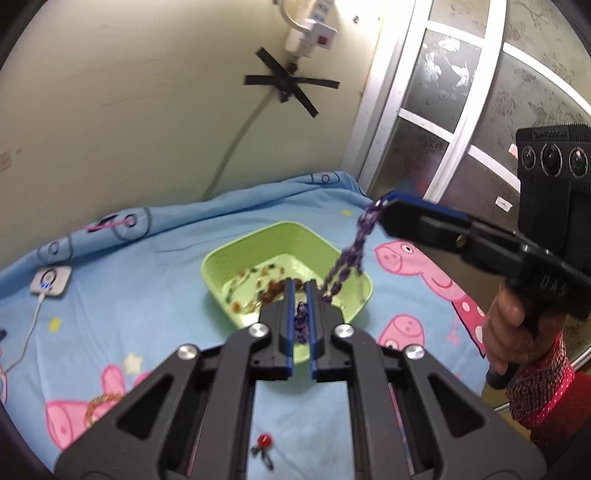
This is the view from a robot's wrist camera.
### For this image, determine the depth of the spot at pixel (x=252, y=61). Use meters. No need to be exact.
0.28m.

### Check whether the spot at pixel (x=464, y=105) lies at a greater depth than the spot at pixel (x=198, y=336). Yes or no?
Yes.

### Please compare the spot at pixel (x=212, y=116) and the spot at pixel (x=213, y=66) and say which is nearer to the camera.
The spot at pixel (x=213, y=66).

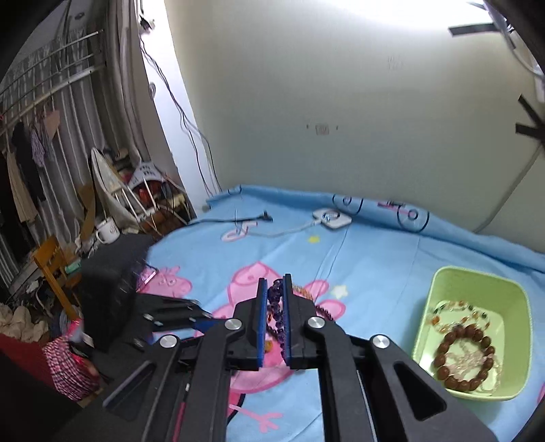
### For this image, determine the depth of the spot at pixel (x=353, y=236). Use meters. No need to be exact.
0.40m.

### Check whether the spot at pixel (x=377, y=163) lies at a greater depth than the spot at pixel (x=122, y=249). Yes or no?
Yes.

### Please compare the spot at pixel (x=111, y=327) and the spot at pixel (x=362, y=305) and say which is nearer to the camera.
The spot at pixel (x=111, y=327).

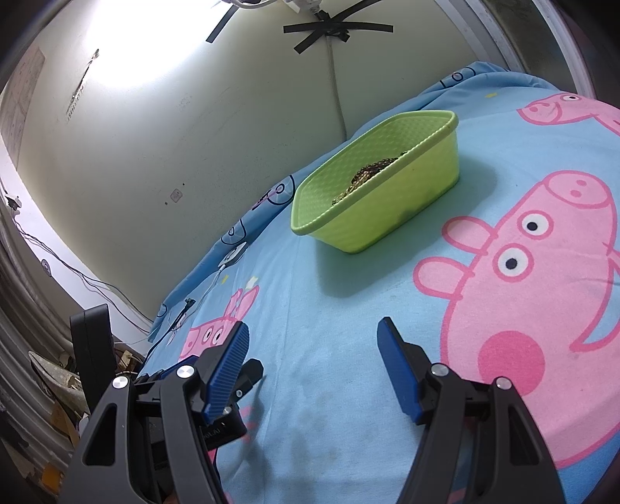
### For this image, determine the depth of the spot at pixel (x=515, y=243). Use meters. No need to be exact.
0.10m.

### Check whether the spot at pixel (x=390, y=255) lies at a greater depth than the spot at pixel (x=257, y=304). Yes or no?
No.

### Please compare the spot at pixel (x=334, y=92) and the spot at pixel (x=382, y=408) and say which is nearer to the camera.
The spot at pixel (x=382, y=408).

